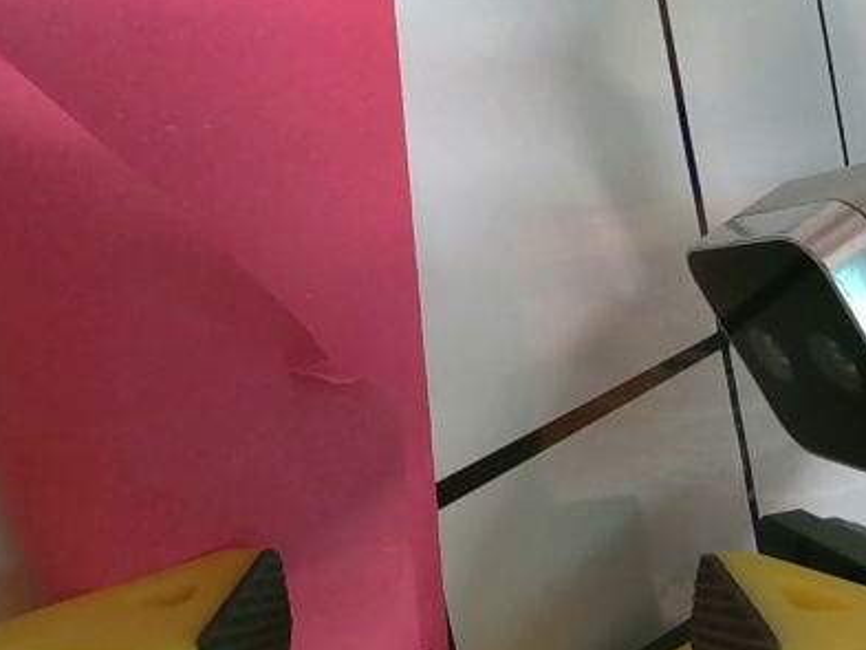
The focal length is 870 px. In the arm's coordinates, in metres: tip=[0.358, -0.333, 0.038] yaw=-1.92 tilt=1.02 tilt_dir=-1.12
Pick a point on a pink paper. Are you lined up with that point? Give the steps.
Pink paper: pixel (102, 104)
Going straight down, the gripper lands at: (332, 567)
Error right in the image: about -0.036 m
Error up in the image: about 0.051 m
Image right, in the arm's axes = (cos(yaw), sin(yaw)) = (cos(-1.92), sin(-1.92)) = (-0.342, -0.940)
Image up, in the arm's axes = (-sin(yaw), cos(yaw)) = (0.940, -0.342)
Move = error right * image right + error up * image up = -0.036 * (-0.342, -0.940) + 0.051 * (0.940, -0.342) = (0.060, 0.016) m
Goal = tip + move = (0.358, -0.333) + (0.060, 0.016) = (0.418, -0.317) m
Distance to move = sqrt(0.060^2 + 0.016^2) = 0.062 m
Lined up (within 0.02 m)? 0.062 >= 0.02, so no
